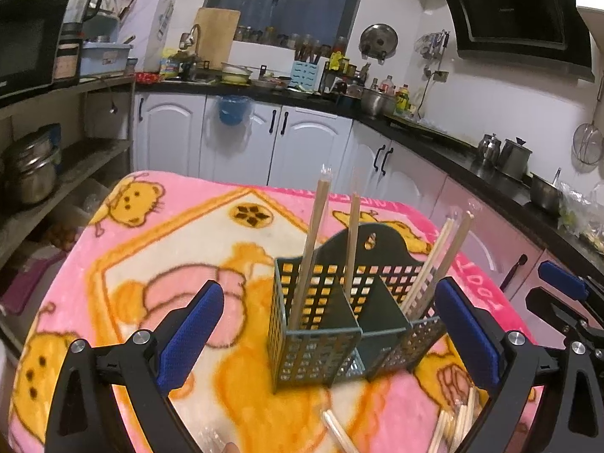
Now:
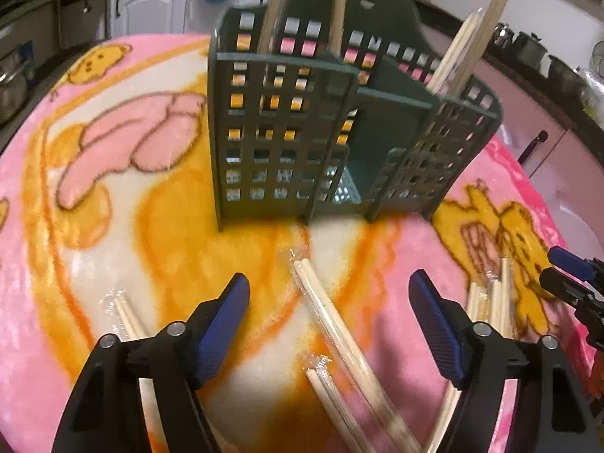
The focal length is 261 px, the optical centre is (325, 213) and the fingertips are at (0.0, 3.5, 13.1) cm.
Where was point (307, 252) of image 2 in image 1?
[329, 405]
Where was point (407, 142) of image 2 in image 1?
[391, 345]
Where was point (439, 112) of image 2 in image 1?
[410, 329]
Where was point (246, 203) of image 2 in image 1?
[292, 381]
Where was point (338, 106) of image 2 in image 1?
[350, 342]
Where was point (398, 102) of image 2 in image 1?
[384, 333]
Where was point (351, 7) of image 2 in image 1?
[358, 251]
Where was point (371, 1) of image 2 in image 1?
[372, 244]
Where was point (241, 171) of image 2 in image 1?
[292, 369]
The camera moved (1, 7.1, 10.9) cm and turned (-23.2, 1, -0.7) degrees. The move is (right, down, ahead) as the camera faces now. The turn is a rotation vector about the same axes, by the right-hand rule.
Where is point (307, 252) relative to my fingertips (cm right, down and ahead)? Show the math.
Match in image 1: (329, 405)
Lens distortion: too large to triangulate
Depth by eye ≈ 16.3 cm
Right of the camera = (x - centre x) × depth / focal length = (307 - 325) × 16.3 / 261 = -1.1 cm
Down from the camera = (y - centre y) × depth / focal length = (252 - 213) × 16.3 / 261 = 2.4 cm
From the fingertips = (right, down, depth) - fingertips = (-1.1, 2.4, 16.3) - (0.0, 3.5, 13.1) = (-1.1, -1.1, 3.2) cm
Is that point where the fingertips would close? no
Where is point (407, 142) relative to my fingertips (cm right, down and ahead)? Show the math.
Match in image 1: (391, 345)
Lens distortion: too large to triangulate
Depth by eye ≈ 14.6 cm
Right of the camera ≈ 4.9 cm
Down from the camera ≈ -4.2 cm
From the fingertips = (right, down, depth) - fingertips = (4.9, -4.2, 14.6) - (0.0, 3.5, 13.1) = (4.9, -7.7, 1.5) cm
Is that point where the fingertips would close? no
